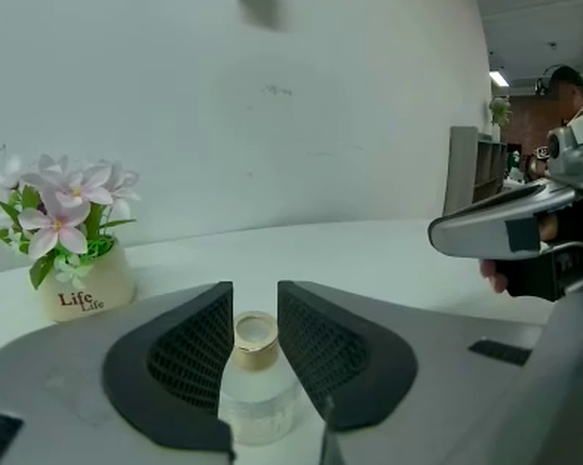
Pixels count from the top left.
[request] the camera and pixel (x=413, y=299) less than 400 mm apart?
a. Yes
b. No
[reply] a. Yes
[request] Depth estimate for the small bottle at (x=257, y=381), please.
a. 176 mm
b. 65 mm
c. 107 mm
[reply] a. 176 mm
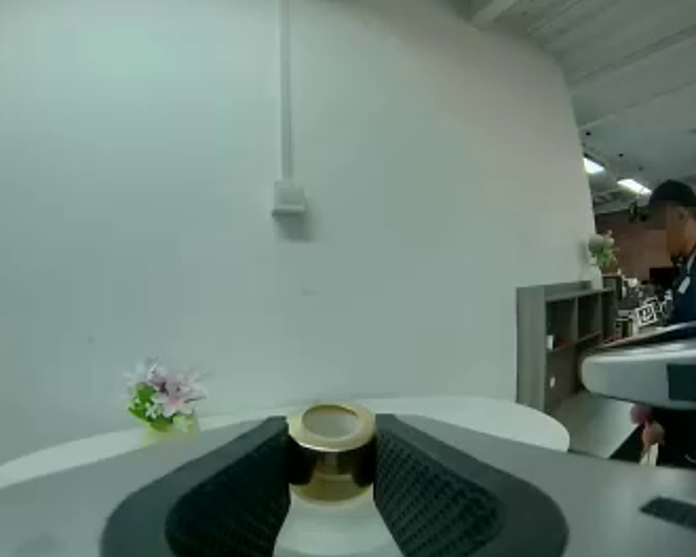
[request] the camera and pixel (x=243, y=532) less than 30 mm apart?
a. Yes
b. No
[reply] b. No
[request] Depth estimate for pixel (x=264, y=201), please.
a. 811 mm
b. 1193 mm
c. 551 mm
d. 1755 mm
[reply] a. 811 mm
